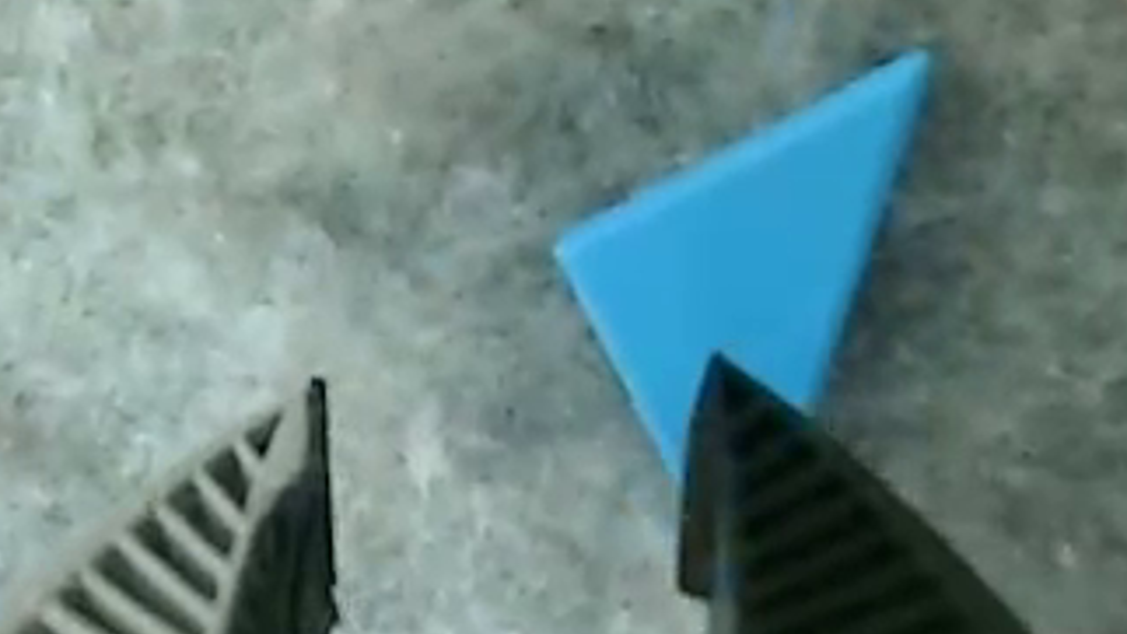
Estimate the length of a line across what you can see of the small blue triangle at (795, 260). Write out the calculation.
True size ≈ 1.8 cm
Edge pixels: (736, 146), (838, 342)
Apparent size = √((838 − 736)² + (342 − 146)²) = 221 px
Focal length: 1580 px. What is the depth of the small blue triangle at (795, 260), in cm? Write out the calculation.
Distance from the camera = focal length × true size ÷ apparent size = 1580 × 1.8 ÷ 221 = 12.9 cm
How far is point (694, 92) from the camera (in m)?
0.140
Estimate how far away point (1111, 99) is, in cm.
13.4
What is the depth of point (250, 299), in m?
0.149
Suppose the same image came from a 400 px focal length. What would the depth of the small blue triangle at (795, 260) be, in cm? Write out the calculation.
Distance from the camera = focal length × true size ÷ apparent size = 400 × 1.8 ÷ 221 = 3.3 cm
